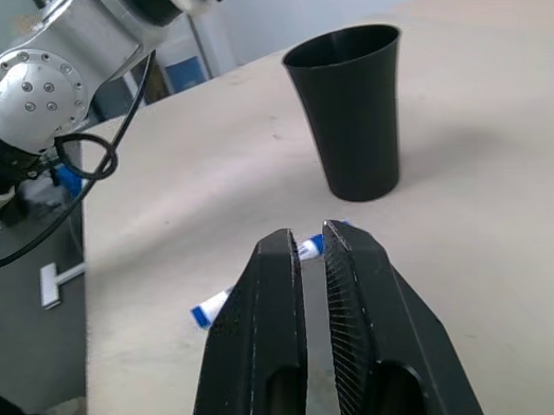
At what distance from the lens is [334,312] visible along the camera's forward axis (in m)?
0.082

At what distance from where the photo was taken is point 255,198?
0.376 metres

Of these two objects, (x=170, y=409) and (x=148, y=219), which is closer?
(x=170, y=409)

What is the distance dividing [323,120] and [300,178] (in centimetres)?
9.2

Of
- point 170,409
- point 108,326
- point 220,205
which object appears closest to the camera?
point 170,409

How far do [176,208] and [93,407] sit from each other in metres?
0.200

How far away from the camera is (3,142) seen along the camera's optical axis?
267 millimetres

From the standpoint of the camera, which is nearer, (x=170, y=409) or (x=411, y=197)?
(x=170, y=409)

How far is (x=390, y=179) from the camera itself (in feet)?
1.072

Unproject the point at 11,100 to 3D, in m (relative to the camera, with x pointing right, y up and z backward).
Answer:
(-0.164, 0.066, -0.253)

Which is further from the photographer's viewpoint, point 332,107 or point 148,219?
point 148,219

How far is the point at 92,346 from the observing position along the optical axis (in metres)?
0.276

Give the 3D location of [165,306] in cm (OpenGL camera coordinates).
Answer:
(-7.9, -7.0, -29.3)

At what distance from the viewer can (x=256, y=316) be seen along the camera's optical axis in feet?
0.214

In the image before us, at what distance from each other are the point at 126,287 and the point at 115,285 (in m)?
0.010

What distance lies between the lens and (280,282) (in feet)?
0.235

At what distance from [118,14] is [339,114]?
0.155 metres

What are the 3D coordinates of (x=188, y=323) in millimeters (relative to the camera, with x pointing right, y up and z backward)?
(-60, -77, -276)

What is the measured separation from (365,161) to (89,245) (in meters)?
0.263

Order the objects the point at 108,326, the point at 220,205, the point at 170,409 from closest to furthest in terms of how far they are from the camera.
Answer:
1. the point at 170,409
2. the point at 108,326
3. the point at 220,205

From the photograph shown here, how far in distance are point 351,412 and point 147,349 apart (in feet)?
0.746

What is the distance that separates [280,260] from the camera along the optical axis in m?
0.077

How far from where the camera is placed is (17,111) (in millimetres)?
258
